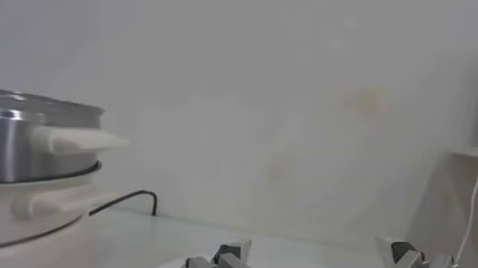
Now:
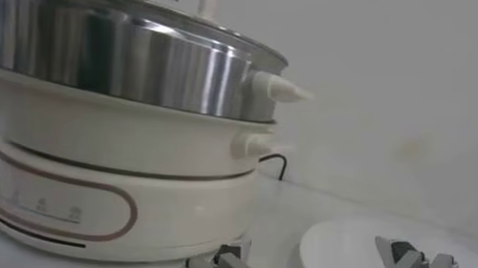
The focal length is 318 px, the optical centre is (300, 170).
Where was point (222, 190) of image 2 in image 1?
[8, 257]
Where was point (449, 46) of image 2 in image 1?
[299, 73]
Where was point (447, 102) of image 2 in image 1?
[305, 125]
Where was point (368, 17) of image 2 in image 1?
[221, 48]
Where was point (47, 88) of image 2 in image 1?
out of view
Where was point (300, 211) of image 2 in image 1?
[161, 249]
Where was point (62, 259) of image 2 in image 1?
out of view
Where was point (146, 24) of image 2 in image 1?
out of view
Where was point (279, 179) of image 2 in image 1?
[152, 215]
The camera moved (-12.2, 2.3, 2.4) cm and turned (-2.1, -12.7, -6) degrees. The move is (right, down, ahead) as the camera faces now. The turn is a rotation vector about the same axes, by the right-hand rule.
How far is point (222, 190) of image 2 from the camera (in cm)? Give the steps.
In image 1: (8, 257)
Lens distortion: small
Without the rotation = (8, 257) rotated by (2.1, 12.7, 6) degrees = (113, 210)
Shift in x = 113 - 222 = -109 px
Pixels from centre = 113 - 300 = -187 px
Depth = (focal length · move right - pixels from centre · move ahead) / shift = (318 · (-12.2) - (-187) · 2.4) / (-109) = (-3879.6 - (-448.8)) / (-109) = -3430.8 / (-109) = 31.5 cm
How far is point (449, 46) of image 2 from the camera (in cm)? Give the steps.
In image 1: (299, 73)
Lens distortion: small
Without the rotation = (299, 73) rotated by (2.1, 12.7, 6) degrees = (382, 61)
Shift in x = 382 - 449 = -67 px
Pixels from centre = 382 - 300 = 82 px
Depth = (focal length · move right - pixels from centre · move ahead) / shift = (318 · (-12.2) - 82 · 2.4) / (-67) = (-3879.6 - 196.8) / (-67) = -4076.4 / (-67) = 60.8 cm
